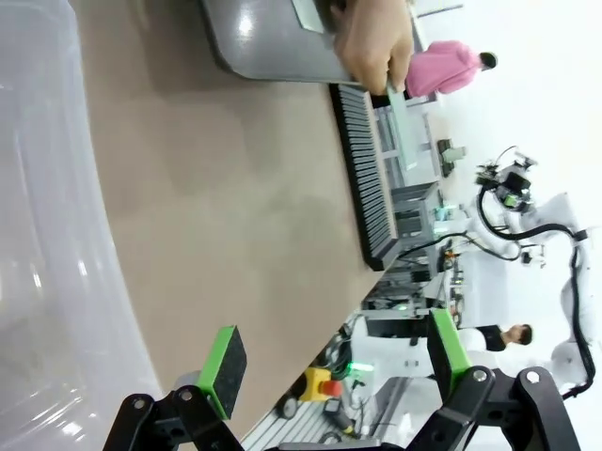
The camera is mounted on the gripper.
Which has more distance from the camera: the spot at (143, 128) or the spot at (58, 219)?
spot at (143, 128)
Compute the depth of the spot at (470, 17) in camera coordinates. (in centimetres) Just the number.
334.9
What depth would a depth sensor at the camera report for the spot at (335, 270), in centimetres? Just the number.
66.8
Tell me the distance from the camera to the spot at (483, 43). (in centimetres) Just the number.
340.2
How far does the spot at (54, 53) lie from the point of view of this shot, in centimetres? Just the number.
16.5
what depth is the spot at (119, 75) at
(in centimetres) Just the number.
29.8
